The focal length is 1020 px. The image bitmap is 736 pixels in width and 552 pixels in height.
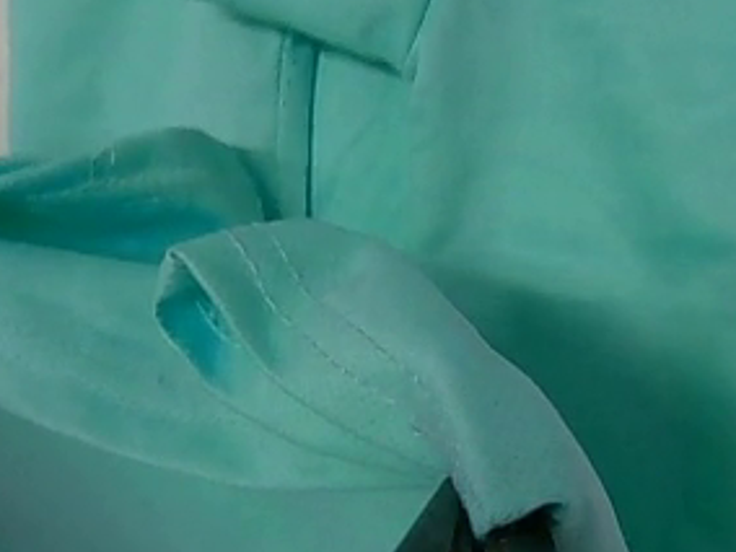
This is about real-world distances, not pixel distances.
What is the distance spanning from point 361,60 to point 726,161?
98mm

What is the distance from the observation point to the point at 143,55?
12.06 inches

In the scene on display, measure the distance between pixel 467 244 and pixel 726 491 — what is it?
0.087 metres

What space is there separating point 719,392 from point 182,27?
0.579 feet

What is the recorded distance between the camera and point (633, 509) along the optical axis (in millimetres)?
233

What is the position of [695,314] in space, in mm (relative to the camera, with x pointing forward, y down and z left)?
(224, 8, -75)

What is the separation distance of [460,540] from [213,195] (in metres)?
0.165

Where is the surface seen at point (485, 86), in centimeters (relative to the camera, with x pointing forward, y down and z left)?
(25.1, -4.5, -2.9)

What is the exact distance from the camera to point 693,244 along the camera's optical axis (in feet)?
0.736

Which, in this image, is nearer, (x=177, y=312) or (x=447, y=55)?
(x=177, y=312)

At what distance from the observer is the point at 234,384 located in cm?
17.4

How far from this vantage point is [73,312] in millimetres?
213

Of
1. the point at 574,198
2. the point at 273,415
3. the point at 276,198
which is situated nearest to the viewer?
the point at 273,415

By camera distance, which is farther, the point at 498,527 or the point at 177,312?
the point at 177,312

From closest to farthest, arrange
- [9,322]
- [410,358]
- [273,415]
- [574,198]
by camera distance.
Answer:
1. [410,358]
2. [273,415]
3. [9,322]
4. [574,198]

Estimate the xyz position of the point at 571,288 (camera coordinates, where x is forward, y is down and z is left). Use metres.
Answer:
(0.239, 0.003, -0.049)

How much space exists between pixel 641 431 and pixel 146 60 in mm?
174

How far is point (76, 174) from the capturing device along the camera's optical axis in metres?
0.248

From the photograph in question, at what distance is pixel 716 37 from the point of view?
0.223 m

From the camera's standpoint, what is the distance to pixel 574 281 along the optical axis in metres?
0.239

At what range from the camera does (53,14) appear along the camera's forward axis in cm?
32.4

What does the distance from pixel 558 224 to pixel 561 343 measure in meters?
0.028

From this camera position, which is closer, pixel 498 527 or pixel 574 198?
pixel 498 527
